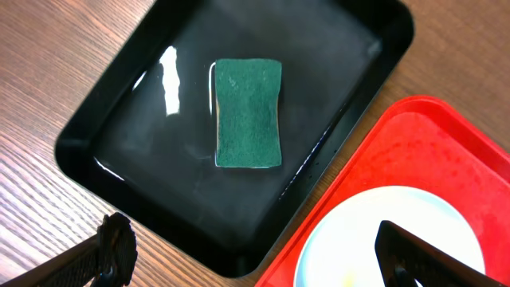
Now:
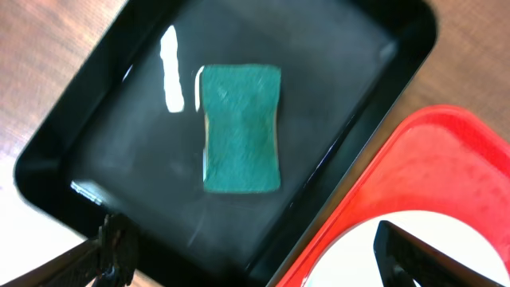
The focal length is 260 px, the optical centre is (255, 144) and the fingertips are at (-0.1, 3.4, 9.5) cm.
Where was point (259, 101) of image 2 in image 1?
[264, 89]
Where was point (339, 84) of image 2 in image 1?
[332, 77]
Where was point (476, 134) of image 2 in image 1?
[451, 121]
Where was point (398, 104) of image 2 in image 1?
[383, 94]
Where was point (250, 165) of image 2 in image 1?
[256, 144]
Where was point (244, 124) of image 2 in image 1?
[251, 109]
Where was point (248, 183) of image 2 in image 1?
[254, 159]
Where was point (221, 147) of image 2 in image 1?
[231, 129]
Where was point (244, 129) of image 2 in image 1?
[251, 113]
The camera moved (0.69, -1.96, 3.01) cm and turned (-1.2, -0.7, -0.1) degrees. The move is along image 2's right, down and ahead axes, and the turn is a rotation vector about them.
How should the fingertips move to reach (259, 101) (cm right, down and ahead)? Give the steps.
Same point in image 1: (264, 89)
Lens distortion: small
Without the rotation = (264, 89) rotated by (1.2, 0.7, 0.1) degrees = (267, 83)
Disparity in y = 83 - 101 = -18 px
Pixels from centre = 83 - 144 = -61 px
Depth = (focal length × move down - pixels from centre × move ahead) / disparity = (260 × (-1.96) - (-61) × 3.01) / (-18) = (-509.6 - (-183.61)) / (-18) = -325.99 / (-18) = 18.1 cm
Right of the camera = (x - centre x) × depth / focal length = (259 - 255) × 18.1 / 260 = 0.3 cm
Down from the camera = (y - centre y) × depth / focal length = (101 - 144) × 18.1 / 260 = -3.0 cm
From the fingertips = (right, down, depth) - fingertips = (0.3, -3.0, 18.1) - (-0.1, 3.4, 9.5) = (0.4, -6.4, 8.6) cm
Is that point where the fingertips would close? no
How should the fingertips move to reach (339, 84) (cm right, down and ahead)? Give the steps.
Same point in image 1: (332, 77)
Lens distortion: small
Without the rotation = (332, 77) rotated by (1.2, 0.7, 0.1) degrees = (336, 71)
Disparity in y = 71 - 84 = -13 px
Pixels from centre = 71 - 144 = -73 px
Depth = (focal length × move down - pixels from centre × move ahead) / disparity = (260 × (-1.96) - (-73) × 3.01) / (-13) = (-509.6 - (-219.73)) / (-13) = -289.87 / (-13) = 22.3 cm
Right of the camera = (x - centre x) × depth / focal length = (339 - 255) × 22.3 / 260 = 7.2 cm
Down from the camera = (y - centre y) × depth / focal length = (84 - 144) × 22.3 / 260 = -5.1 cm
From the fingertips = (right, down, depth) - fingertips = (7.2, -5.1, 22.3) - (-0.1, 3.4, 9.5) = (7.3, -8.5, 12.8) cm
Is that point where the fingertips would close? no
